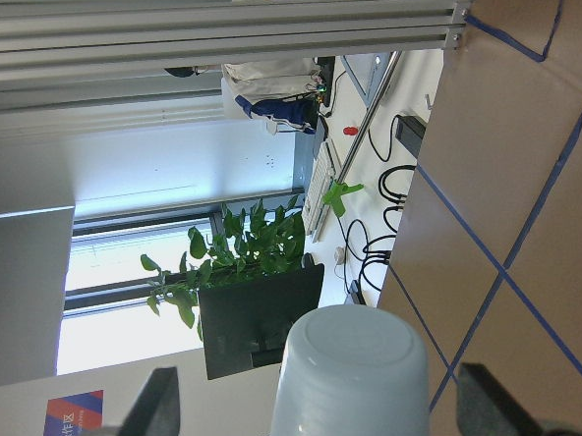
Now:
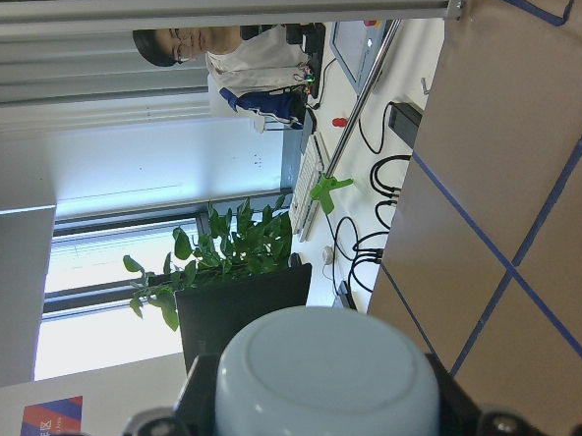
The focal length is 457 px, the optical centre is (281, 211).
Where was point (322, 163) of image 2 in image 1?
[334, 169]
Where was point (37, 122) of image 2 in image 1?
[57, 125]
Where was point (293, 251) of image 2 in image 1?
[306, 252]
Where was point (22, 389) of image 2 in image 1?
[45, 383]
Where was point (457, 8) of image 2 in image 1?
[454, 40]
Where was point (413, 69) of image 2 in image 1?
[417, 86]
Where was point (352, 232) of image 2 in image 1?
[362, 234]
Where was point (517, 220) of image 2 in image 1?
[507, 228]
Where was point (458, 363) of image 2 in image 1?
[458, 356]
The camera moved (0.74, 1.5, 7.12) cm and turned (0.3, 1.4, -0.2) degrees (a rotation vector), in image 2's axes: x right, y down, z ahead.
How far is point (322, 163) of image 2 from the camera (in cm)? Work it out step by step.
Match in image 1: (334, 169)
Lens distortion: small
Corrected for the turn = (334, 169) rotated by (-0.3, -1.4, 0.2) degrees = (323, 172)
Shift in y = 172 - 163 = 9 px, too small to triangulate
Estimated depth ≈ 122.2 cm
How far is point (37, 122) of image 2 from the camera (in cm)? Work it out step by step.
Match in image 1: (57, 125)
Lens distortion: small
Corrected for the turn = (57, 125) rotated by (-0.3, -1.4, 0.2) degrees = (44, 126)
Shift in x = 44 - 37 = 7 px, too small to triangulate
Estimated depth ≈ 337.5 cm
